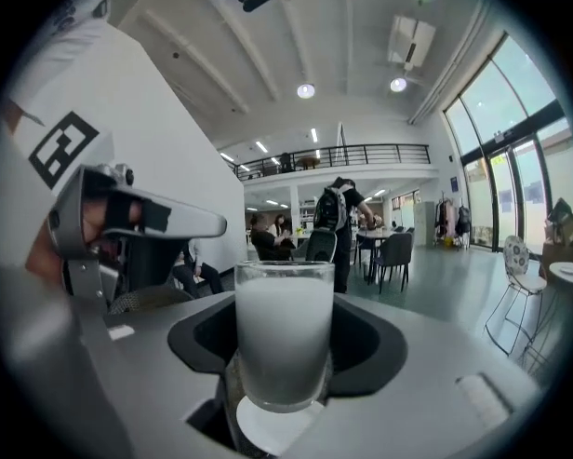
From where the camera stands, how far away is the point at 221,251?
2366 millimetres

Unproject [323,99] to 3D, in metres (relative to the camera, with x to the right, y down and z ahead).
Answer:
(1.309, -4.624, 3.771)

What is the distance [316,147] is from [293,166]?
3039 millimetres

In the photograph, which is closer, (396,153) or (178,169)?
(178,169)

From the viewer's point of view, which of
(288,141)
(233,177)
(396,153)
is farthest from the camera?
(288,141)

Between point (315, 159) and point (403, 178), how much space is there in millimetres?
2940

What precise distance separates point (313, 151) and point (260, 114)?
256.5 cm

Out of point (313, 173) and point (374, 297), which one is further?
point (313, 173)

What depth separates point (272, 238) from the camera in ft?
6.758

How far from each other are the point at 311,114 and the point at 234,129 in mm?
3095

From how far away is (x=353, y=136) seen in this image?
405.2 centimetres

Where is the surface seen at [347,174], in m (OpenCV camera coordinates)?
(1.851, -1.661, 3.873)

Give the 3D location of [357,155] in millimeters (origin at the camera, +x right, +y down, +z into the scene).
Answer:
(2347, -2411, 3982)

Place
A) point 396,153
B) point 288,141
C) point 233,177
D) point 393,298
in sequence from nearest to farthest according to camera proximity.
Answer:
point 393,298, point 233,177, point 396,153, point 288,141

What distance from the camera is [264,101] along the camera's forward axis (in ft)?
13.520

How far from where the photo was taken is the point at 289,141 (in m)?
6.045

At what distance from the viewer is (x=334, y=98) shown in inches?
144.59

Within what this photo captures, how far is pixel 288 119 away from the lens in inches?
169.87

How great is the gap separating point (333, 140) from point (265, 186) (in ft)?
13.500

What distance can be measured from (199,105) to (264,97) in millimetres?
2560

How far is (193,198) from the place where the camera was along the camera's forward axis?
175.8cm

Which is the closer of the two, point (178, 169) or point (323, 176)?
point (178, 169)

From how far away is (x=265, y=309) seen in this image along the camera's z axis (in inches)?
6.58
